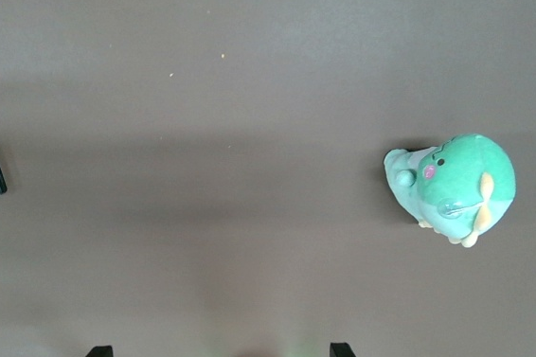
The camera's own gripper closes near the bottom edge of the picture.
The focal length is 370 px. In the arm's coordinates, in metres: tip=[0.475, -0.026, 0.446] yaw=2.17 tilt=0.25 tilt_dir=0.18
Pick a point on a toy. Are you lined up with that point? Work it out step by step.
Toy: at (455, 185)
Going straight down, the gripper lands at: (266, 158)
Error right in the picture ≈ 0.219 m
Error up in the picture ≈ 0.005 m, after correcting for the viewing angle (in raw pixels, the point is below the landing spot)
Picture right, in the arm's axes = (cos(yaw), sin(yaw)) = (cos(2.17), sin(2.17)) = (-0.564, 0.826)
Picture up, in the arm's axes = (-sin(yaw), cos(yaw)) = (-0.826, -0.564)
Move = error right * picture right + error up * picture up = 0.219 * (-0.564, 0.826) + 0.005 * (-0.826, -0.564) = (-0.128, 0.178) m
Goal = tip + move = (0.475, -0.026) + (-0.128, 0.178) = (0.347, 0.152) m
Distance to move = sqrt((-0.128)^2 + 0.178^2) = 0.219 m
Lined up (within 0.02 m)? 0.219 >= 0.02, so no
